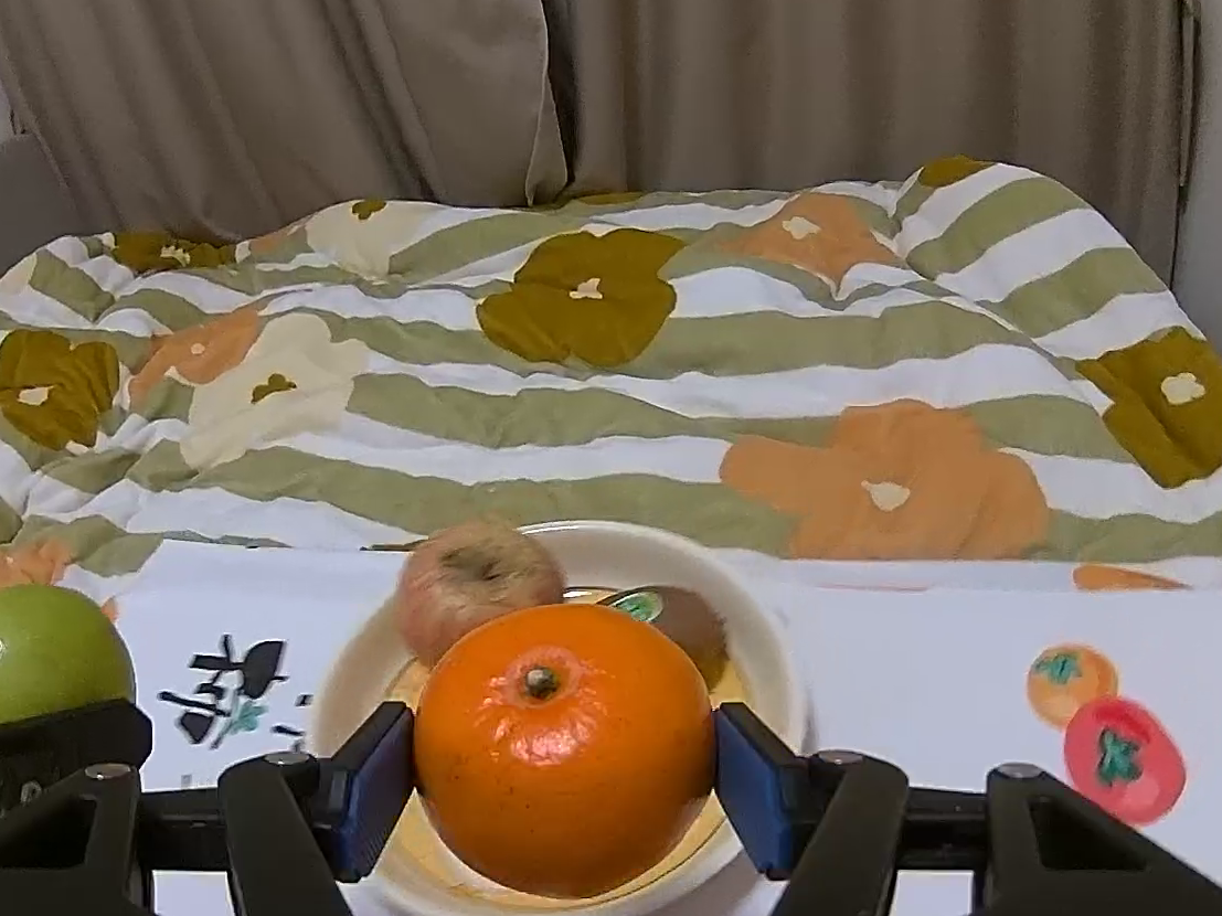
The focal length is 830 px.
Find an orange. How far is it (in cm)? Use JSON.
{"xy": [563, 751], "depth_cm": 12.0}
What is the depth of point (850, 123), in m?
1.13
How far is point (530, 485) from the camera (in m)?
0.77
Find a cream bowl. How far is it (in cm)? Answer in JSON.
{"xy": [775, 640], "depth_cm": 31.9}
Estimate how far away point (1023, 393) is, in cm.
68.2
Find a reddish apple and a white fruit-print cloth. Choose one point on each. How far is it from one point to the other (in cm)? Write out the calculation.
Reddish apple: at (477, 579), depth ≈ 32.4 cm
White fruit-print cloth: at (985, 684), depth ≈ 31.8 cm
Offset across the image ≈ 22.2 cm
Depth offset = 32.4 - 31.8 = 0.6 cm
Total distance = sqrt(offset across the image^2 + depth offset^2) = sqrt(22.2^2 + 0.6^2) = 22.2 cm
